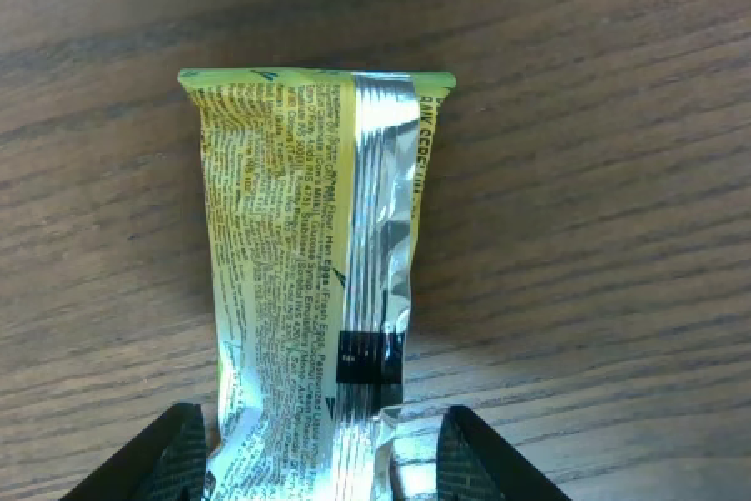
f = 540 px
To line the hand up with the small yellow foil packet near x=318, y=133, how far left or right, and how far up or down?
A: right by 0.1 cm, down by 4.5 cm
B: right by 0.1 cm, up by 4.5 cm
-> B: right by 0.1 cm, up by 4.5 cm
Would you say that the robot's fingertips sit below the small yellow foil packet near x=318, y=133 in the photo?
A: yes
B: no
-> A: yes
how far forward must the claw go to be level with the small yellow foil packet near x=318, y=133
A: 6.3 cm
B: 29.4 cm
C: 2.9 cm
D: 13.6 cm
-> C: 2.9 cm
